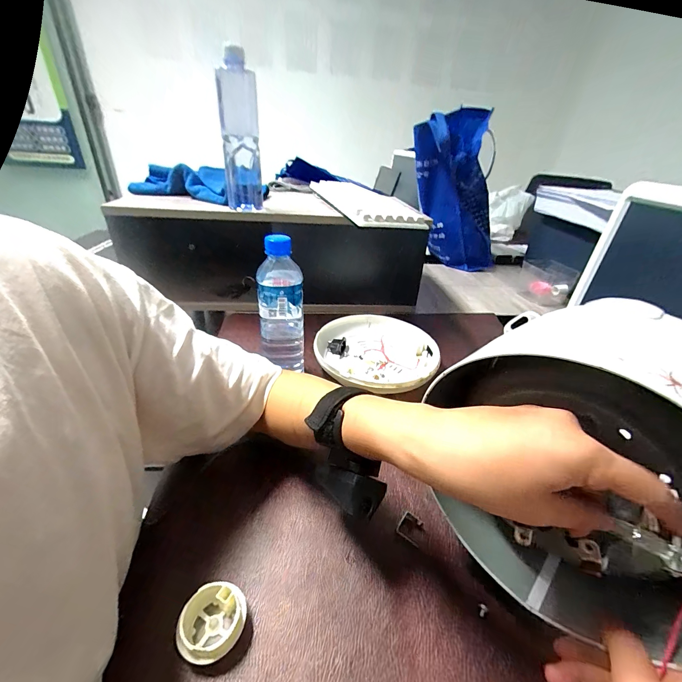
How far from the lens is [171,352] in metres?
0.279

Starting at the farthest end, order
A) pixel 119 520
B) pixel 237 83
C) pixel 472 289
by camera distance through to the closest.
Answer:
pixel 472 289
pixel 237 83
pixel 119 520

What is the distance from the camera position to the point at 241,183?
0.609m

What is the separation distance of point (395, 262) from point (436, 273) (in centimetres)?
41.3

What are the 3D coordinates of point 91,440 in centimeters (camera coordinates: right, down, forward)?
(-16.0, 6.4, 21.0)

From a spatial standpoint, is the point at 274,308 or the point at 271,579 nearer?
the point at 271,579

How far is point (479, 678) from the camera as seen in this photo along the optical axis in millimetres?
235

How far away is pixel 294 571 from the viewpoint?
288 mm

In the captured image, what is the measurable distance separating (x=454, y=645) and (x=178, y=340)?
13.11 inches

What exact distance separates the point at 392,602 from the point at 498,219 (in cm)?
149.4

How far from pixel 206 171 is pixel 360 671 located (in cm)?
83.3

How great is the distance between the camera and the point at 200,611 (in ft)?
0.841

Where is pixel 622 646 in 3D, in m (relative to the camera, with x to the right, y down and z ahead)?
(0.172, 0.187, 0.199)

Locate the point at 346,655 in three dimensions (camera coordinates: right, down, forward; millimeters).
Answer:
(4, 234, 243)

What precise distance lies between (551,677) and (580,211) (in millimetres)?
872

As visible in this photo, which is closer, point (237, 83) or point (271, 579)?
point (271, 579)

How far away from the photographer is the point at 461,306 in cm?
79.8

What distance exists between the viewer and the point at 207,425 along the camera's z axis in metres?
0.314

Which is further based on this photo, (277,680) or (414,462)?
(277,680)

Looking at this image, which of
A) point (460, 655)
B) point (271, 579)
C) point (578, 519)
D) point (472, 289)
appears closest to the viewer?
point (578, 519)

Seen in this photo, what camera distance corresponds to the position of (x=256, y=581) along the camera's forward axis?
28.1 cm

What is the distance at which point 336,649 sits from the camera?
246 mm

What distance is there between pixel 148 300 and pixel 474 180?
3.260 ft
